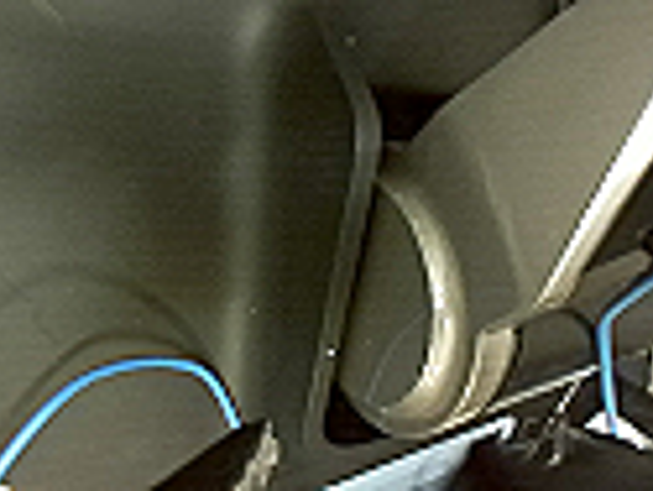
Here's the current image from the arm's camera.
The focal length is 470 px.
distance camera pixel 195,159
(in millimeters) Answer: approximately 191 millimeters
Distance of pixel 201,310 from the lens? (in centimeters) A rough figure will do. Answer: approximately 21 centimeters
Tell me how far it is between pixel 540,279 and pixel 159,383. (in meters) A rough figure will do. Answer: approximately 0.16 meters
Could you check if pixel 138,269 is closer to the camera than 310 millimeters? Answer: yes
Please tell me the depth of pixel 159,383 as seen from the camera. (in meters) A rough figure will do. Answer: approximately 0.21 meters
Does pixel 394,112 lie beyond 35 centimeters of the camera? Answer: no
